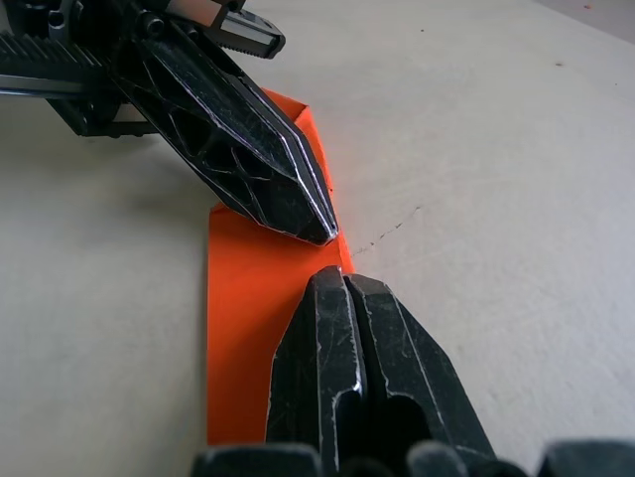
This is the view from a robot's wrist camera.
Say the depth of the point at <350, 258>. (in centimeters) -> 11.3 cm
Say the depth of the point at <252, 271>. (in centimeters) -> 10.8 cm
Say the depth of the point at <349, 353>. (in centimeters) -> 6.3 cm
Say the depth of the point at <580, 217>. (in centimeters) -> 12.4 cm
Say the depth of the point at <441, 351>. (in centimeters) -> 6.7 cm
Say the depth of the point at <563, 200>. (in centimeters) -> 12.8 cm
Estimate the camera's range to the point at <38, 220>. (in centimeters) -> 11.6 cm
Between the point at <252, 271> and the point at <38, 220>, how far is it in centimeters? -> 6.9 cm
